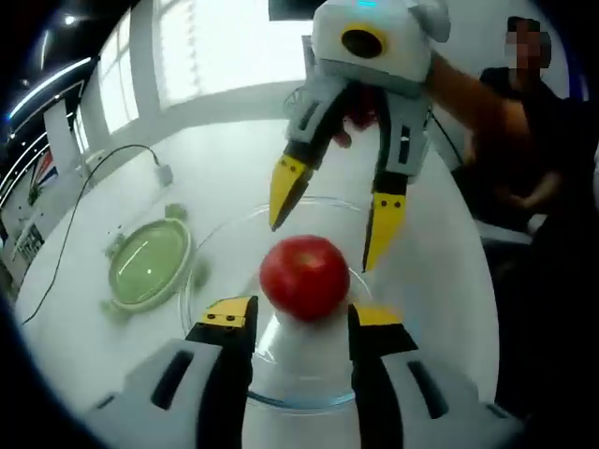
- how far away is the white tabletop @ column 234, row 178 from the camera in this shot
- 356 millimeters.
- Compare the depth of the green round lid and the round red tomato. Which is farther?
- The green round lid.
- Give your best guess for how wide the round red tomato is.
- 64 millimeters.
